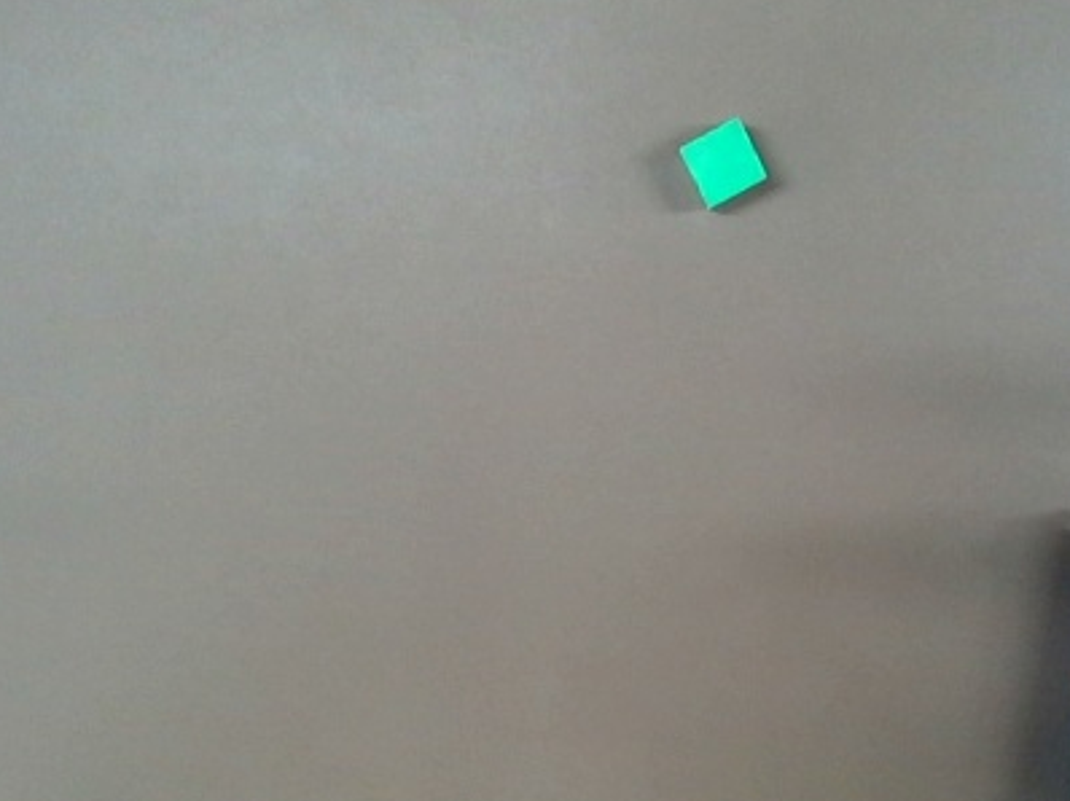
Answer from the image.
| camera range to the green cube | 54.1 centimetres |
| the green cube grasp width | 3.4 centimetres |
